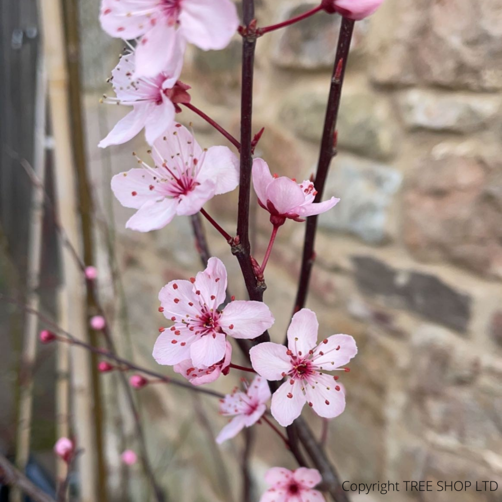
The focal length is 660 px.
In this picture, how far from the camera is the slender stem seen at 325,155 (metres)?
0.148 metres
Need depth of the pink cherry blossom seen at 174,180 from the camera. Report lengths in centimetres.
14.0 centimetres
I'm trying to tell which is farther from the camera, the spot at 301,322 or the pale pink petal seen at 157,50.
the spot at 301,322
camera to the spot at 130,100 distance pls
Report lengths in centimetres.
13.1 centimetres
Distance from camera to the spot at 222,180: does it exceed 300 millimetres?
no
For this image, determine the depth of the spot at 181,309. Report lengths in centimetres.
14.1 centimetres
